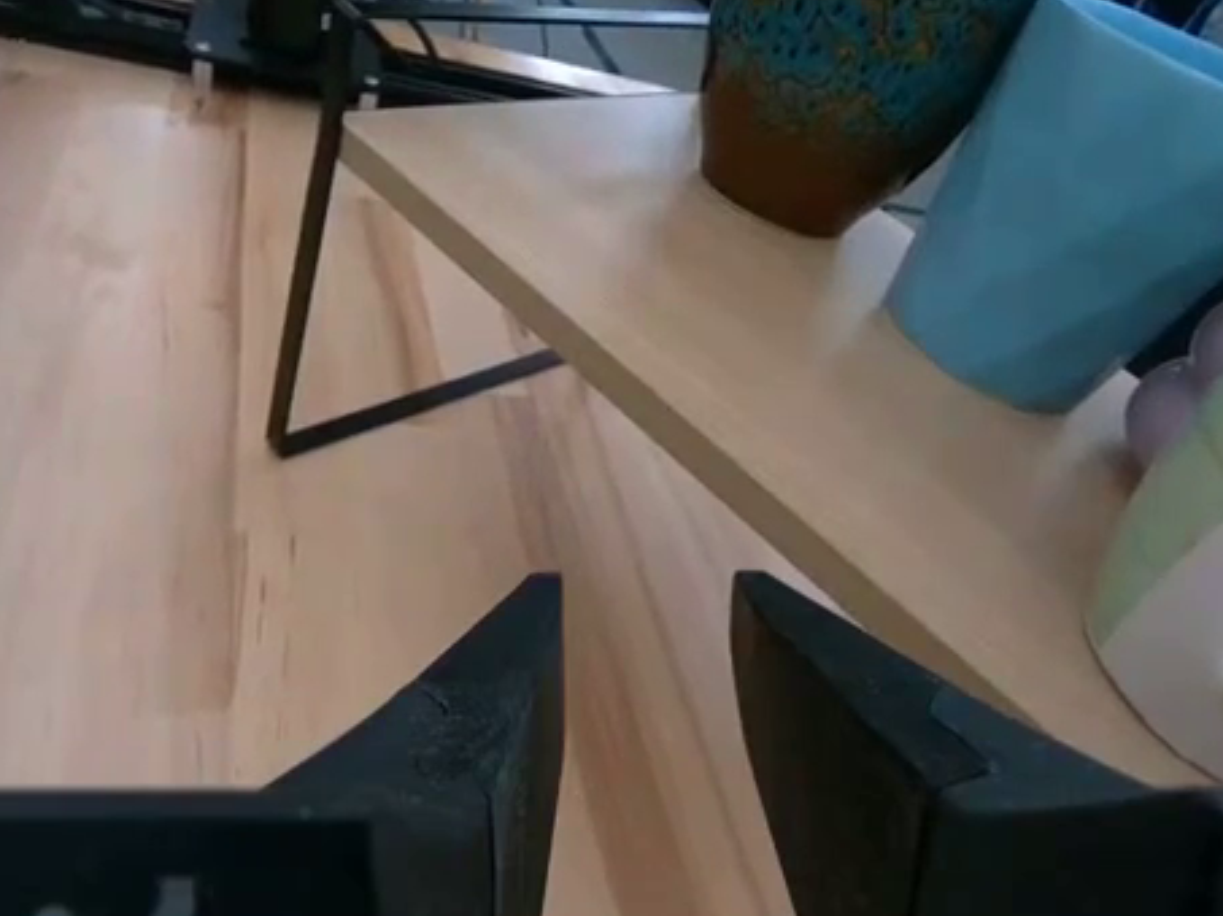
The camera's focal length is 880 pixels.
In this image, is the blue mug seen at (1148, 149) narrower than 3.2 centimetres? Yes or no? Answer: no
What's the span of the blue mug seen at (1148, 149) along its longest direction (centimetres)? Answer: ~12 centimetres
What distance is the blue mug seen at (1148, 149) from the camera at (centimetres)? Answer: ~22 centimetres
